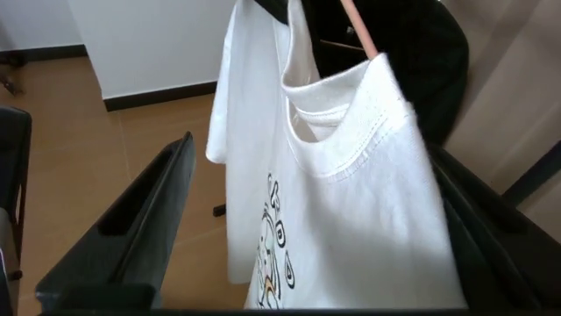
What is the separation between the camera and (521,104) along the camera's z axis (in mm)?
493

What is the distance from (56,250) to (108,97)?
41.21 inches

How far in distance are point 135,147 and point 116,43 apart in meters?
0.63

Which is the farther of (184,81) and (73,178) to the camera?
(184,81)

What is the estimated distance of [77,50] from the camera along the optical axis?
7.334 ft

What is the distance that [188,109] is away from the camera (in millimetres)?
1969

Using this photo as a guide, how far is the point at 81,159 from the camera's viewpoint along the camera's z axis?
4.893 feet

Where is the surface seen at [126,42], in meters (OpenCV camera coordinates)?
(-0.919, -0.712, 1.665)

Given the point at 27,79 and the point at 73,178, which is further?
the point at 27,79

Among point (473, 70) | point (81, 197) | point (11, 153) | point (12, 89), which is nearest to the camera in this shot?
point (11, 153)

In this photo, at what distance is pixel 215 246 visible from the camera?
125.6 centimetres

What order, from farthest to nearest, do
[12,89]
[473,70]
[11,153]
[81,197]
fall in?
[12,89] > [81,197] > [473,70] > [11,153]

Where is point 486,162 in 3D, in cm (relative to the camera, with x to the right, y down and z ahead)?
(44.5, 0.4, 59.8)

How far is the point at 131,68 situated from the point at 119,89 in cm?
16.9

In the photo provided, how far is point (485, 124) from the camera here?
564 mm

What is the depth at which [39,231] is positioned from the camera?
3.874 feet

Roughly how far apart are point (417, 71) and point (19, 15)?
2.65 m

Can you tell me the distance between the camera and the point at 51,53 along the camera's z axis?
214.8 centimetres

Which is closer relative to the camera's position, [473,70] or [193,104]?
[473,70]

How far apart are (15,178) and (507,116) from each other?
2.667 ft

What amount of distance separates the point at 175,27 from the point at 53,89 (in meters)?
0.95

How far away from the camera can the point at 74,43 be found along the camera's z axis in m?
2.21

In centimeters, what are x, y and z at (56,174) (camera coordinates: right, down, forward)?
(-112.8, 6.6, 139.8)
